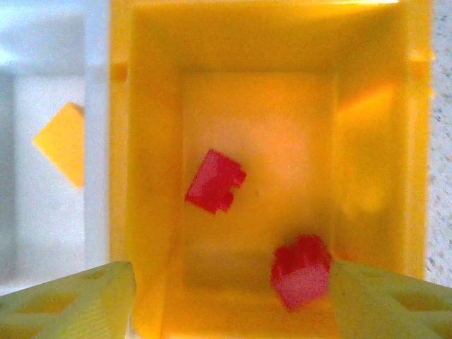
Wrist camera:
### Is the separation between the yellow bin at pixel (368,141) and the tool tip below 2.3 in? Return a boolean.
false

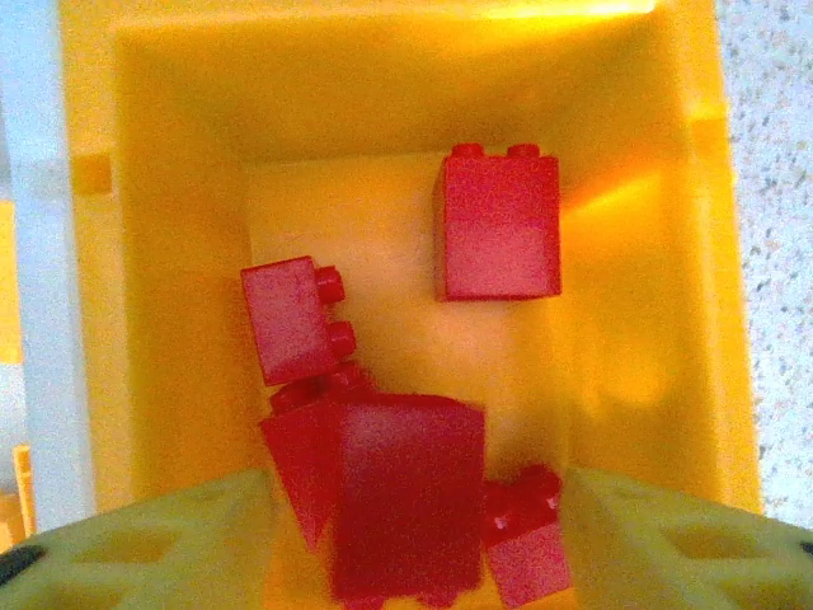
### Is the separation between the upright red brick at pixel (499,228) and the tool tip below 5 in? Return a boolean.
true

